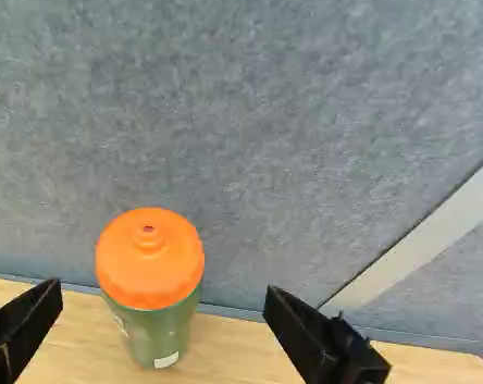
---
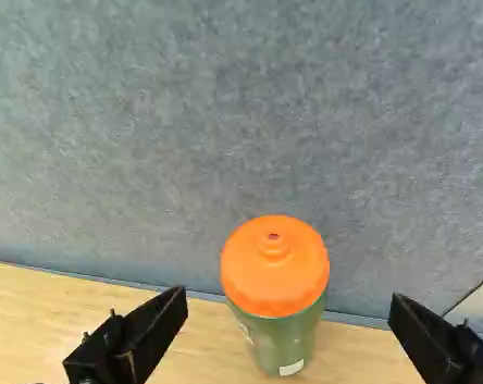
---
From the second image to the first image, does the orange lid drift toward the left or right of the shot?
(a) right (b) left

b

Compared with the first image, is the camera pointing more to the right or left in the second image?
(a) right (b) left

b

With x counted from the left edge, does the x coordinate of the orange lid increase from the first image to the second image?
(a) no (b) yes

b

